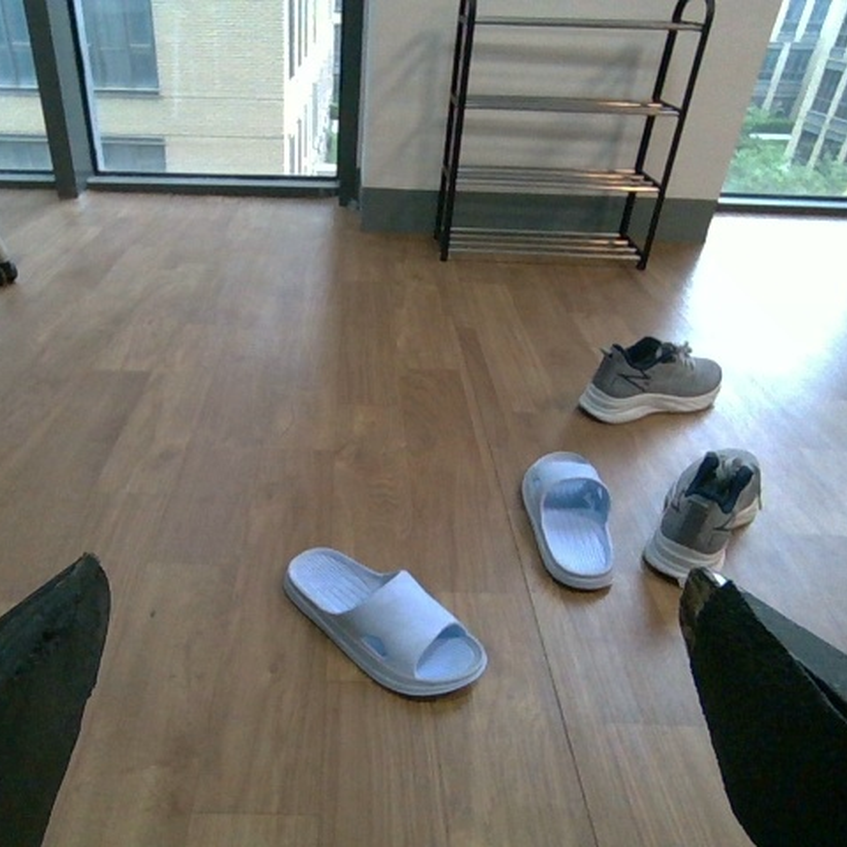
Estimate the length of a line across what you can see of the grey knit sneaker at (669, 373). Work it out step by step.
Actual size ≈ 21.4 cm
Opposite edges: (585, 387), (718, 366)
Apparent size = √((718 − 585)² + (387 − 366)²) = 135 px
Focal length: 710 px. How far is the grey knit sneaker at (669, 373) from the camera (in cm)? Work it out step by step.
Distance = focal length × actual size / apparent size = 710 × 21.4 / 135 = 112.5 cm
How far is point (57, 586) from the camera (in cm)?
8.8
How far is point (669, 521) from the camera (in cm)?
83.5
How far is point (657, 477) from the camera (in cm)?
96.5
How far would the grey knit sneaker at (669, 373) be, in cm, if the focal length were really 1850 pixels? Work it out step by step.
Distance = focal length × actual size / apparent size = 1850 × 21.4 / 135 = 293.3 cm
